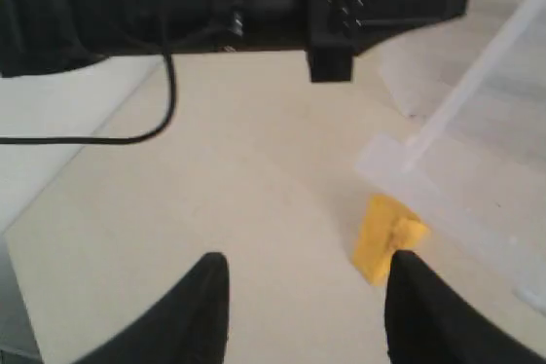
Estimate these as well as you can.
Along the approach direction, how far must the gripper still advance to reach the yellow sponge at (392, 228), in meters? 0.231 meters
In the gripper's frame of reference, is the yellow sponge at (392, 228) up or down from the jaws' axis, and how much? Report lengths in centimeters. down: 11.1 centimeters
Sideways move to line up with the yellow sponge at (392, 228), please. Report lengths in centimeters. right: 6.8 centimeters
